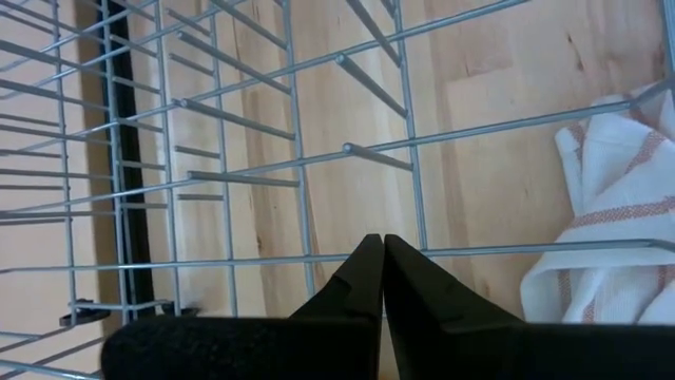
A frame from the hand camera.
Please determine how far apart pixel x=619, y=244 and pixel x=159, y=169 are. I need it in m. approximately 0.377 m
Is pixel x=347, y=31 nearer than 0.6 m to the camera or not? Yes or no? yes
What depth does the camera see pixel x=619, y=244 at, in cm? approximately 17.4 cm
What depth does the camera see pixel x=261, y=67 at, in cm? approximately 30.5 cm
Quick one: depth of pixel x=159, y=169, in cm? approximately 35.0 cm
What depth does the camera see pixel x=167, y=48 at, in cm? approximately 35.1 cm
